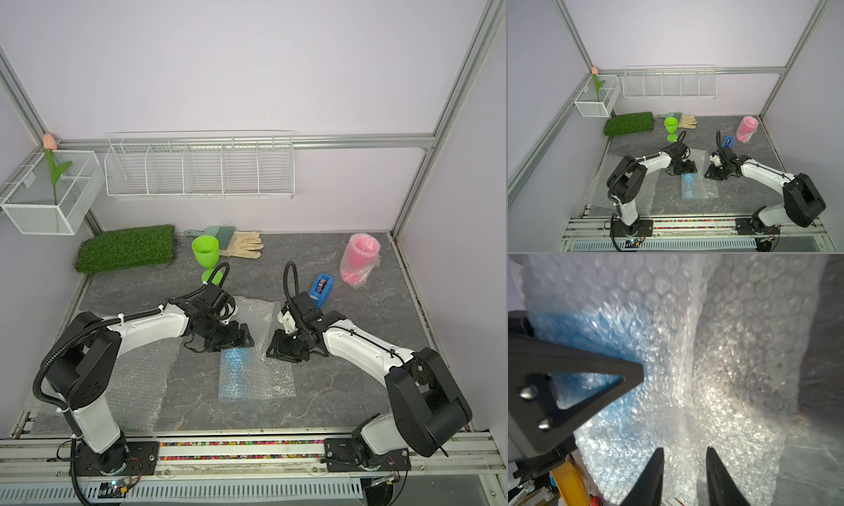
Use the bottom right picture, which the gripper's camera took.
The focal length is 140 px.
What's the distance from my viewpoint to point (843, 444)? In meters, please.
0.086
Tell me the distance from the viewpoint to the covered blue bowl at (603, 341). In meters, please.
0.098
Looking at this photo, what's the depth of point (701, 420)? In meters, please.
0.147
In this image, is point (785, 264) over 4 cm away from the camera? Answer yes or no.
yes
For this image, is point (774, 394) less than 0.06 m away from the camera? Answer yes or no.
no
